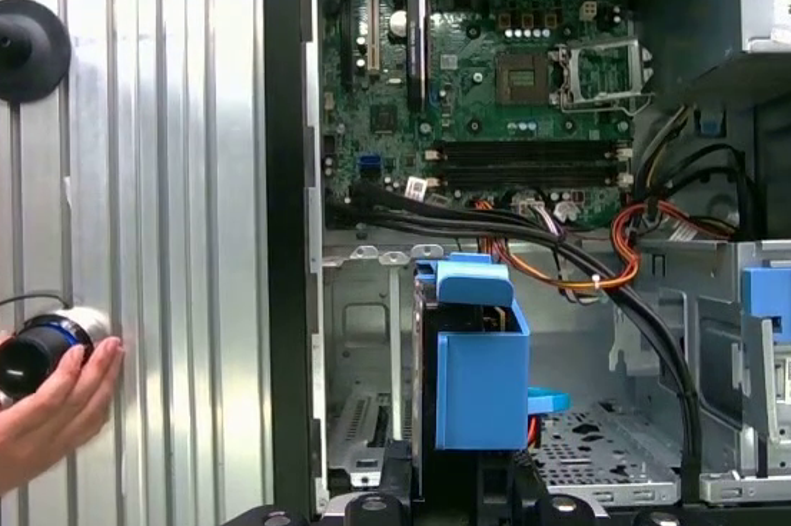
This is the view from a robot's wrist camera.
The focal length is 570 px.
Q: will need to grip the square chip near (521, 75), how wide is it
(in cm) Tell me briefly.
A: Around 4.1 cm across.
Q: what depth is the square chip near (521, 75) at
(in cm) Answer in a sentence.
A: That's 44.5 cm.
